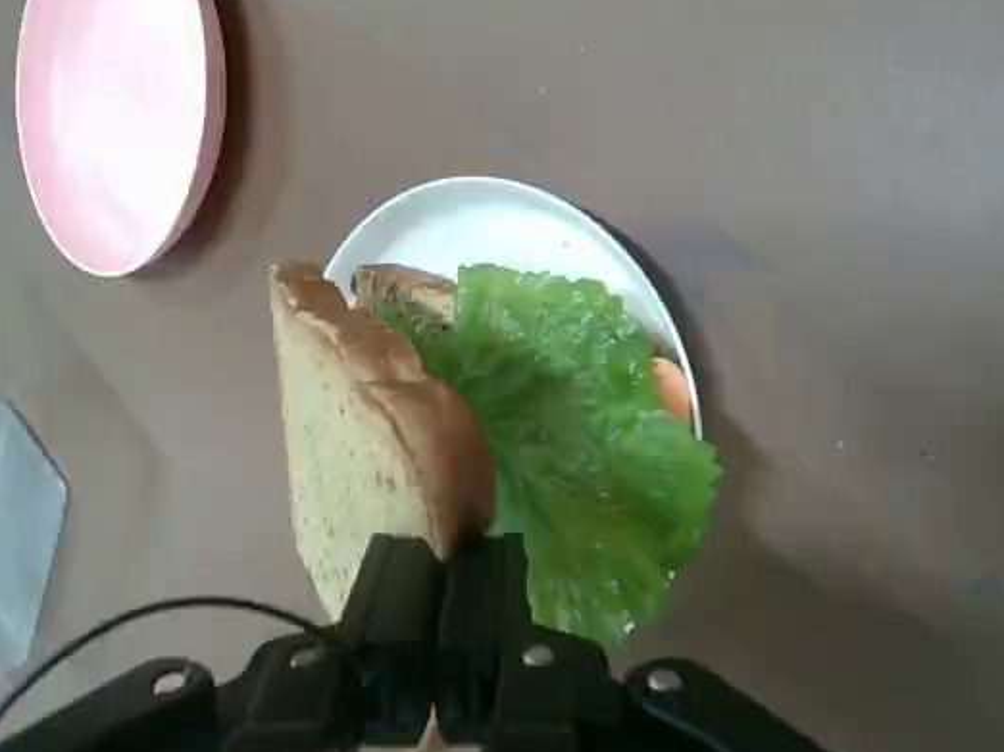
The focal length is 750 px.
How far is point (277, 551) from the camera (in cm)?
38.6
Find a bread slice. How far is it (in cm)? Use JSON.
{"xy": [387, 449], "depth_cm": 15.0}
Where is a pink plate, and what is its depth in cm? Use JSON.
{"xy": [118, 91], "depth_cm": 43.0}
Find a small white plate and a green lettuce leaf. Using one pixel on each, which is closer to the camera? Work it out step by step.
Small white plate: pixel (443, 225), depth ≈ 29.2 cm
Green lettuce leaf: pixel (606, 477), depth ≈ 22.0 cm
Depths: 22.0 < 29.2
Answer: green lettuce leaf
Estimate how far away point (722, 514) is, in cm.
24.6
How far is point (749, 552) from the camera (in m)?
0.242
